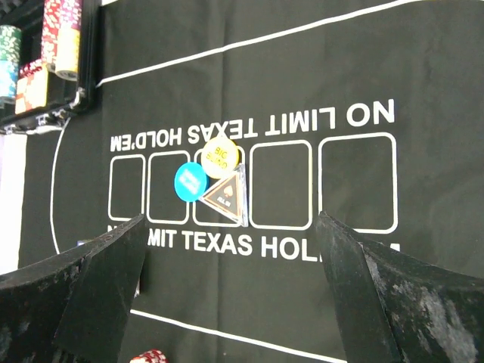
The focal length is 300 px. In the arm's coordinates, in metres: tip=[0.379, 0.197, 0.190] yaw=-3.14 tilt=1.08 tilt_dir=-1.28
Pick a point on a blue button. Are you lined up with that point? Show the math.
Blue button: pixel (190, 177)
Where the gripper would land, going straight down: (317, 221)
Gap right in the image ~ -0.156 m
Gap up in the image ~ 0.057 m
Image right, in the arm's axes = (cos(yaw), sin(yaw)) = (cos(-3.14), sin(-3.14)) = (-1.000, -0.002)
Image up, in the arm's axes = (-sin(yaw), cos(yaw)) = (0.002, -1.000)
Move = gap right * image right + gap up * image up = -0.156 * (-1.000, -0.002) + 0.057 * (0.002, -1.000) = (0.156, -0.057) m
New position = tip + move = (0.379, 0.197) + (0.156, -0.057) = (0.535, 0.140) m
Distance to move = sqrt(0.156**2 + (-0.057)**2) = 0.166 m
Lined up (within 0.02 m)? 0.166 >= 0.02, so no
